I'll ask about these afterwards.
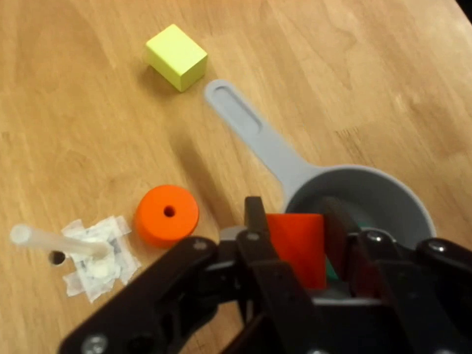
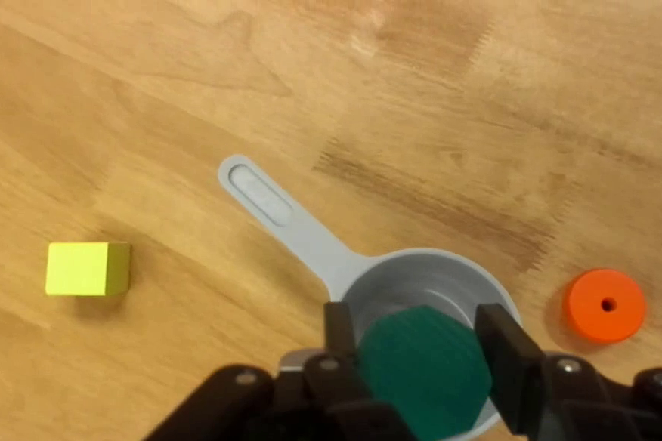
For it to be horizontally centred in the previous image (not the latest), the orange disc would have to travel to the right.
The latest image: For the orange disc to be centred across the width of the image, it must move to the left.
